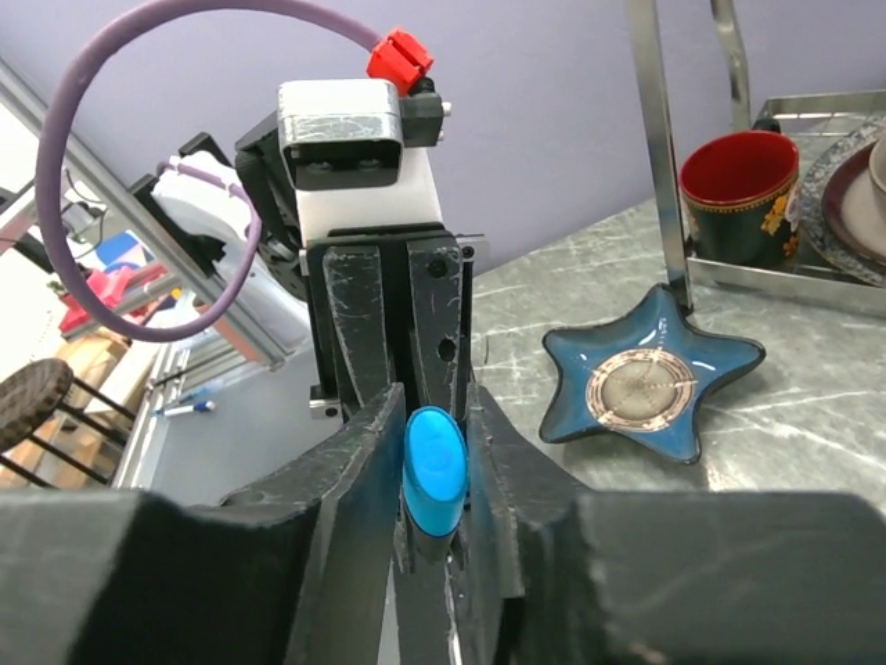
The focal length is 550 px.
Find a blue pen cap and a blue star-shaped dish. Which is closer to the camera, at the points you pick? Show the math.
Blue pen cap: at (435, 463), depth: about 13.2 cm
Blue star-shaped dish: at (638, 373), depth: about 56.4 cm
Depths: 13.2 < 56.4
Closer to the camera: blue pen cap
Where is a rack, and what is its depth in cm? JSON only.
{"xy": [813, 121], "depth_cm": 67.2}
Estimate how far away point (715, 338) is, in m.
0.524
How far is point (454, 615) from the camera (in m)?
0.480
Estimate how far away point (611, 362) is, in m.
0.586
